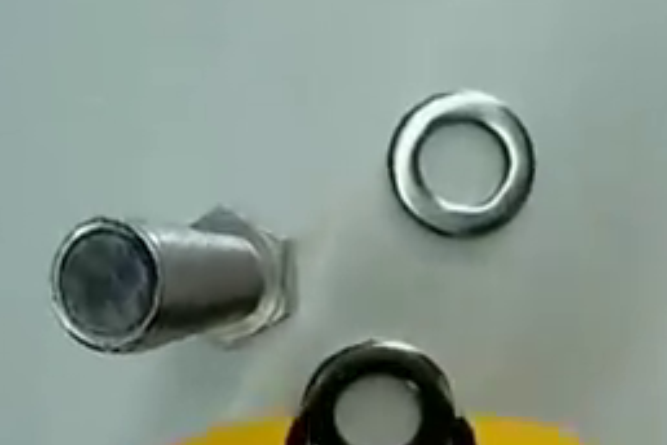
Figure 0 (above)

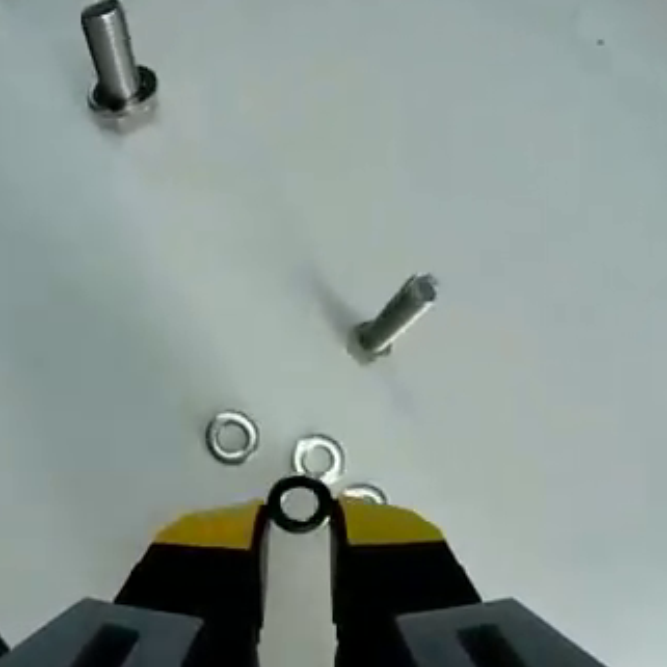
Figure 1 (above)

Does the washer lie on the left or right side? left
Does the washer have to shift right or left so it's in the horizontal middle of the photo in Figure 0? left
